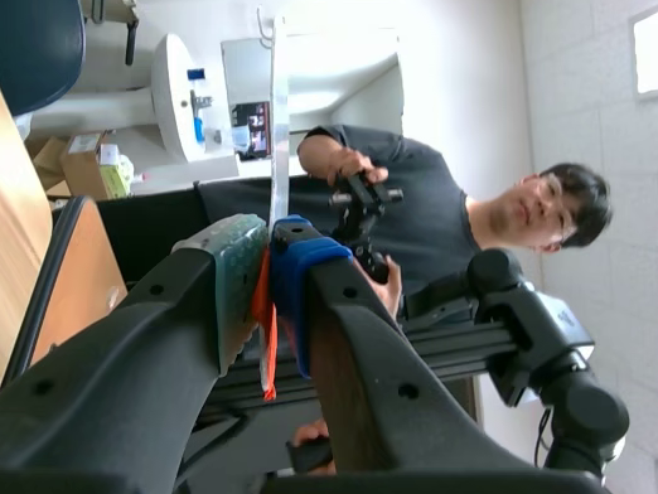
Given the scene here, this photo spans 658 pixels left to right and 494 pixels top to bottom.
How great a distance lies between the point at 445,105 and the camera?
2527 mm

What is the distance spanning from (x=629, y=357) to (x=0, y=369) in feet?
7.86

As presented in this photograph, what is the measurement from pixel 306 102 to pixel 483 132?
0.98 meters

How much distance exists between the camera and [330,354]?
0.08m

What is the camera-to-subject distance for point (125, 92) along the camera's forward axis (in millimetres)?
2095

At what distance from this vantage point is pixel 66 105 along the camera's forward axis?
6.489 feet

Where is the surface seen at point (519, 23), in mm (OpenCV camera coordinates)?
(995, -1165, 2524)

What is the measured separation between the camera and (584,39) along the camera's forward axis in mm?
2127

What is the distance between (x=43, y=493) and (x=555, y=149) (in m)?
2.68

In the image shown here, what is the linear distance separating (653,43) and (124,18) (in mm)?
2087

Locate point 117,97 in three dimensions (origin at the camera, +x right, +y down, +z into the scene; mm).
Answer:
(-913, -646, 2072)

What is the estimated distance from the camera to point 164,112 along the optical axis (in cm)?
201.8

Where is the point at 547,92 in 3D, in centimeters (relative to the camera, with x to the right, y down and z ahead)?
(107.5, -75.9, 240.7)

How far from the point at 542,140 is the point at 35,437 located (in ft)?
9.03

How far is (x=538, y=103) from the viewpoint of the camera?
248.3 centimetres

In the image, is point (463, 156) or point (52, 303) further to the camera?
point (463, 156)

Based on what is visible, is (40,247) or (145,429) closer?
(145,429)

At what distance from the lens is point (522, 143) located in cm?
259.6

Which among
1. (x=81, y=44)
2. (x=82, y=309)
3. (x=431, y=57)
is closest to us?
(x=81, y=44)

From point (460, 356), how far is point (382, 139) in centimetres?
45.4

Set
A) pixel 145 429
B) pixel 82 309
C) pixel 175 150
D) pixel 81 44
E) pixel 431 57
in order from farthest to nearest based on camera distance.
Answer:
pixel 431 57 > pixel 175 150 > pixel 82 309 > pixel 81 44 > pixel 145 429

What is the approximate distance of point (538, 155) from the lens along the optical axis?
8.388 ft
